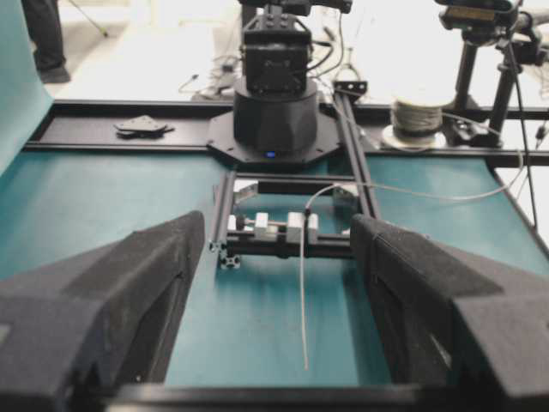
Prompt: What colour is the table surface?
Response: The table surface is teal green.

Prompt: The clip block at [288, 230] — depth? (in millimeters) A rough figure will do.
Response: 566

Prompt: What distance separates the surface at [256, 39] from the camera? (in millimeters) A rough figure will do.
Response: 735

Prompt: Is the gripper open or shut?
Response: Open

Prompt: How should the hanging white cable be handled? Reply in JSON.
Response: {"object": "white cable", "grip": "gentle pinch near the loose end", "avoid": "sharp bends or hard pulling"}

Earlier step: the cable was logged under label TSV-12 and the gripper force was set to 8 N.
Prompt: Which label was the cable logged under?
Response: Label TSV-12

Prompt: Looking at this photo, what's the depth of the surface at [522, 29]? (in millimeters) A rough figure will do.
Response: 759

